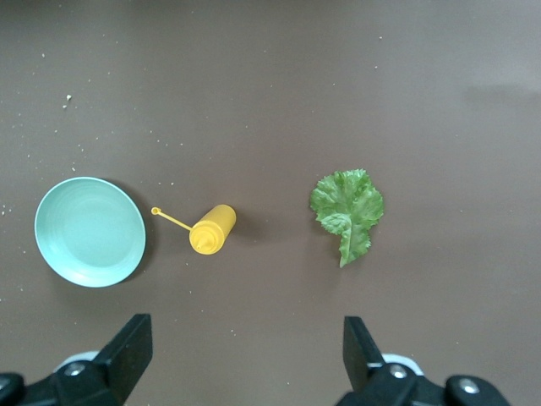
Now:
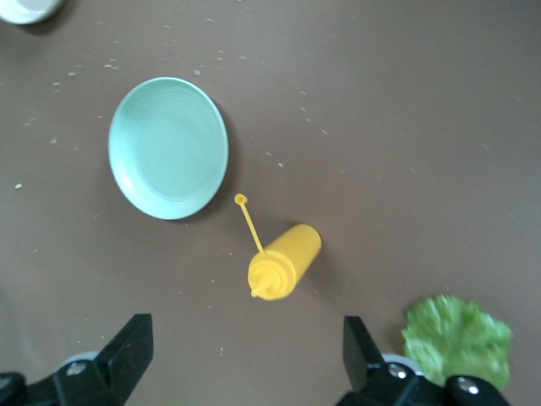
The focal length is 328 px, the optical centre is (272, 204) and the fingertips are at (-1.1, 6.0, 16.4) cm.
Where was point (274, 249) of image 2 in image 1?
[199, 221]
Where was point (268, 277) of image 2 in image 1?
[203, 237]
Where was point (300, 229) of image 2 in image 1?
[214, 209]
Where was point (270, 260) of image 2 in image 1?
[200, 227]
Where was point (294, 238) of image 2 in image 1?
[212, 213]
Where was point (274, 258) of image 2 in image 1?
[201, 225]
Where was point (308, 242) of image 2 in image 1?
[222, 211]
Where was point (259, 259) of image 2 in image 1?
[193, 230]
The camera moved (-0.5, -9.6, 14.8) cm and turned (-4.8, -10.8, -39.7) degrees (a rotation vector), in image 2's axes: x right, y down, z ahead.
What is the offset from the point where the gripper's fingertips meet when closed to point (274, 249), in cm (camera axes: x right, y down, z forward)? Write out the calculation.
In image 1: (199, 221)
Lens distortion: small
Corrected for the turn = (199, 221) rotated by (4.8, 10.8, 39.7) degrees = (272, 166)
Disparity in y = 166 - 249 = -83 px
Pixels from centre = 166 - 204 = -38 px
Depth = (focal length × move down - pixels from centre × move ahead) / disparity = (328 × (-9.6) - (-38) × 14.8) / (-83) = (-3148.8 - (-562.4)) / (-83) = -2586.4 / (-83) = 31.2 cm
Right of the camera = (x - centre x) × depth / focal length = (274 - 272) × 31.2 / 328 = 0.2 cm
Down from the camera = (y - centre y) × depth / focal length = (249 - 204) × 31.2 / 328 = 4.3 cm
Offset = (right, down, depth) - fingertips = (0.2, 4.3, 31.2) - (-1.1, 6.0, 16.4) = (1.3, -1.7, 14.8) cm
Between the fingers? no
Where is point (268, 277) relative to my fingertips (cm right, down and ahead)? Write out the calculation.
In image 1: (203, 237)
Lens distortion: small
Corrected for the turn = (203, 237) rotated by (4.8, 10.8, 39.7) degrees = (265, 181)
Disparity in y = 181 - 277 = -96 px
Pixels from centre = 181 - 204 = -23 px
Depth = (focal length × move down - pixels from centre × move ahead) / disparity = (328 × (-9.6) - (-23) × 14.8) / (-96) = (-3148.8 - (-340.4)) / (-96) = -2808.4 / (-96) = 29.3 cm
Right of the camera = (x - centre x) × depth / focal length = (268 - 272) × 29.3 / 328 = -0.4 cm
Down from the camera = (y - centre y) × depth / focal length = (277 - 204) × 29.3 / 328 = 6.5 cm
Offset = (right, down, depth) - fingertips = (-0.4, 6.5, 29.3) - (-1.1, 6.0, 16.4) = (0.7, 0.5, 12.9) cm
Between the fingers? no
